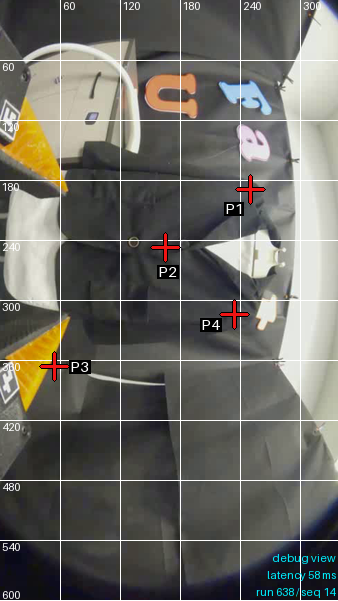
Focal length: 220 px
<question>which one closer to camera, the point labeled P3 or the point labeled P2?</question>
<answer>the point labeled P2</answer>
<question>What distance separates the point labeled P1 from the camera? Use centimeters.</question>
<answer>54.4 cm</answer>
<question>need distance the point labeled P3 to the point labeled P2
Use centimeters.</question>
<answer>91.1 cm</answer>
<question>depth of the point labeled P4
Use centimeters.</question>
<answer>58.9 cm</answer>
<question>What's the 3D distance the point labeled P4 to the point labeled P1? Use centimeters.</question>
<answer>35.4 cm</answer>
